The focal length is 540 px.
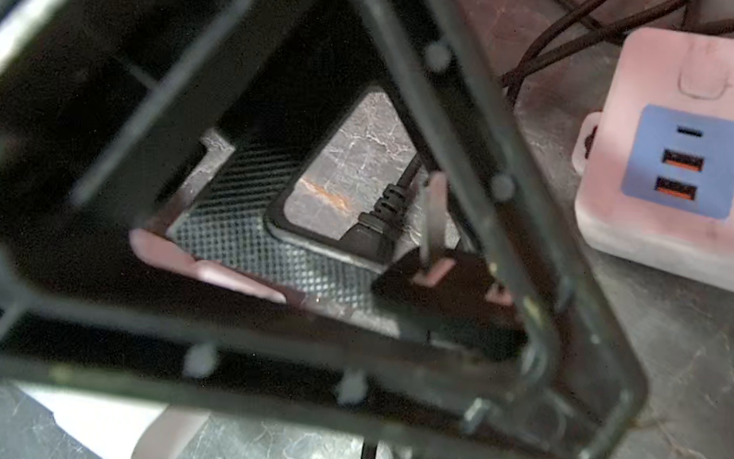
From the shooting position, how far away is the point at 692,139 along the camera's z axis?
160 mm

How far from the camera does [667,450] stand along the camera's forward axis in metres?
0.164

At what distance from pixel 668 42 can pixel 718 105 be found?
0.030m

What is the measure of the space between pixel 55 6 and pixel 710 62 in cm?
19.0

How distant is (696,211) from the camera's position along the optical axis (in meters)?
0.152

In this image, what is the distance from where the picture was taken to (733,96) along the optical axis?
157mm

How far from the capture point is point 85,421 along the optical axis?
0.671 feet

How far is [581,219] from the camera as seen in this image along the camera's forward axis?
0.565ft

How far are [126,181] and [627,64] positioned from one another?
0.581 feet

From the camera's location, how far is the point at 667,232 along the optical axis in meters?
0.155

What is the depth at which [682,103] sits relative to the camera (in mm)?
165

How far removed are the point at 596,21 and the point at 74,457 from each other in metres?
0.289

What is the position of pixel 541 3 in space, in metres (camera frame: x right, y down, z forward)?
(0.085, -0.103, 0.240)

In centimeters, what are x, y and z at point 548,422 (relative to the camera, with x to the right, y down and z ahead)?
(2.1, 2.1, 6.1)

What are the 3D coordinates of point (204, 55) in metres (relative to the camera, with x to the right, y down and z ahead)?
(-0.015, -0.016, 0.053)

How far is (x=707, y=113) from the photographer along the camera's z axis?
0.524ft

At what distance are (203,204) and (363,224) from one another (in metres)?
0.109

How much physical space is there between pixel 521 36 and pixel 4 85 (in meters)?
0.228
